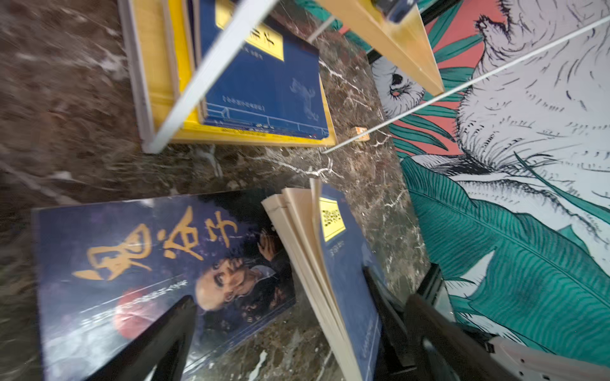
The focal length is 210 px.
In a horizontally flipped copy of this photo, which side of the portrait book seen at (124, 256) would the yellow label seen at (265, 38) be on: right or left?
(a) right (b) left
b

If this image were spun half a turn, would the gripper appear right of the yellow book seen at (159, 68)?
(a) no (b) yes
a

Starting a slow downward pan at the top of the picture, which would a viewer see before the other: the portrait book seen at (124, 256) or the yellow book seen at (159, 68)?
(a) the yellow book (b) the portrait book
a

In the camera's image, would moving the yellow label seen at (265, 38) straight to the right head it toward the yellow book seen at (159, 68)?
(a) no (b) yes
a

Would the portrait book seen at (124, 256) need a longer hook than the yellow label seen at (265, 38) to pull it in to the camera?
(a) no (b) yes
a

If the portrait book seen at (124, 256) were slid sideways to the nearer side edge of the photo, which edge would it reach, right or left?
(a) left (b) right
a

